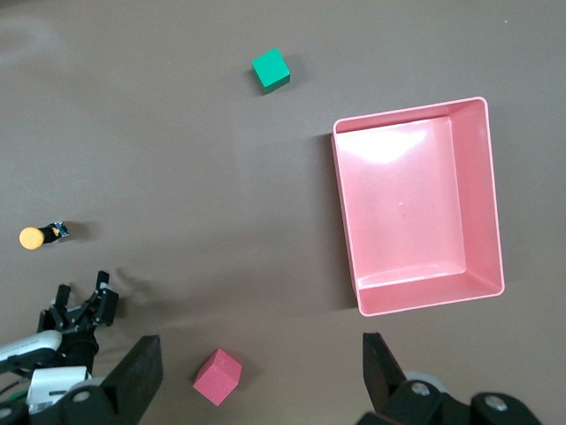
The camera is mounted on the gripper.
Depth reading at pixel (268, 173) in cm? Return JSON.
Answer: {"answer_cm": 63.5}
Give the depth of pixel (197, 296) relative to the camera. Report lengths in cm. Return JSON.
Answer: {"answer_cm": 66.2}
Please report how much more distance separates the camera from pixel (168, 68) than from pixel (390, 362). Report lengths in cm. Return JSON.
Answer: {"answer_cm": 49.1}
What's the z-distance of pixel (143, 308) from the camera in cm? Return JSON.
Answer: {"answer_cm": 66.5}
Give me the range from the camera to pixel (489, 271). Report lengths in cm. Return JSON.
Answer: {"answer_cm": 59.0}
